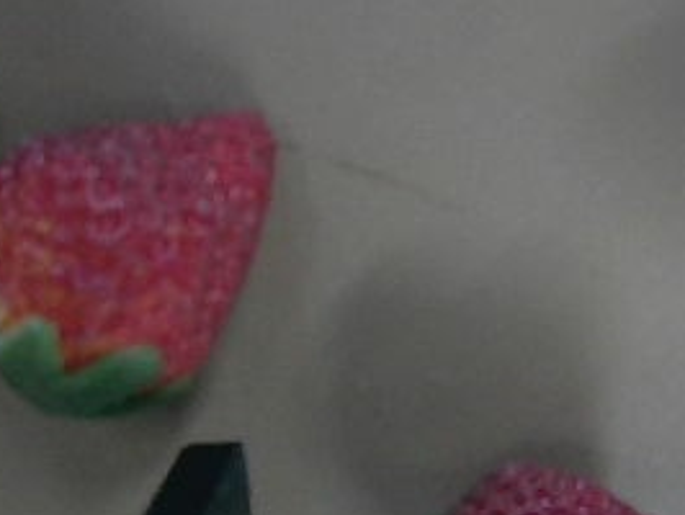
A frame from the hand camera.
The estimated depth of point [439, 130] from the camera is 145 millimeters.
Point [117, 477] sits 163 millimeters from the camera.
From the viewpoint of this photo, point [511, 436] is 156 millimeters away.
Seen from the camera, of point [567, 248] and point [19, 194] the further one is point [567, 248].
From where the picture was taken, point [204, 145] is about 136 millimeters away.
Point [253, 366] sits 156 millimeters from the camera.
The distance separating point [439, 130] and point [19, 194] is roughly 48 millimeters.
